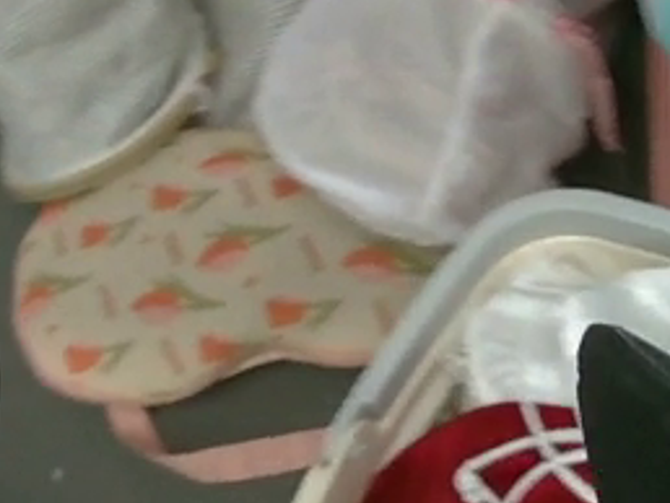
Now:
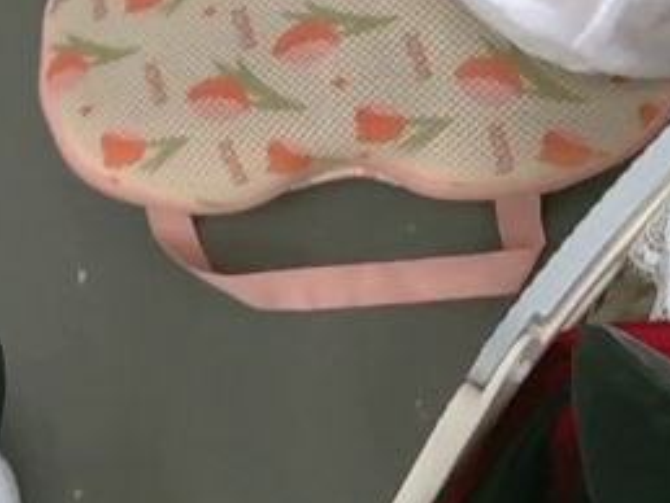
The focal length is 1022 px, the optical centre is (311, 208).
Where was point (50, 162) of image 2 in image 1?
[24, 377]
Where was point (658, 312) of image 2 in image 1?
[466, 401]
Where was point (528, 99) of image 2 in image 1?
[401, 276]
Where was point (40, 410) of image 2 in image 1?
out of view
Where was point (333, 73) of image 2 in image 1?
[246, 275]
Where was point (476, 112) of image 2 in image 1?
[361, 291]
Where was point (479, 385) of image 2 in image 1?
[326, 462]
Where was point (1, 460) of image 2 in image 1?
out of view
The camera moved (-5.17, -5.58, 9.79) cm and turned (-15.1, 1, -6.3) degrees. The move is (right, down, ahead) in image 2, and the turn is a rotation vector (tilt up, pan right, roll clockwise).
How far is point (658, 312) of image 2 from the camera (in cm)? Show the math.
Match in image 1: (466, 401)
Lens distortion: small
Without the rotation = (466, 401) rotated by (15.1, -1, 6.3) degrees = (438, 144)
Disparity in x = 438 - 658 = -220 px
Pixels from centre = 438 - 311 = 127 px
Depth = (focal length * move right - pixels from centre * move ahead) / disparity = (1022 * (-5.17) - 127 * 9.79) / (-220) = (-5283.74 - 1243.33) / (-220) = -6527.07 / (-220) = 29.7 cm
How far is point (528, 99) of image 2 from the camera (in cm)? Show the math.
Match in image 1: (401, 276)
Lens distortion: small
Without the rotation = (401, 276) rotated by (15.1, -1, 6.3) degrees = (391, 13)
Disparity in x = 391 - 528 = -137 px
Pixels from centre = 391 - 311 = 80 px
Depth = (focal length * move right - pixels from centre * move ahead) / disparity = (1022 * (-5.17) - 80 * 9.79) / (-137) = (-5283.74 - 783.2) / (-137) = -6066.94 / (-137) = 44.3 cm
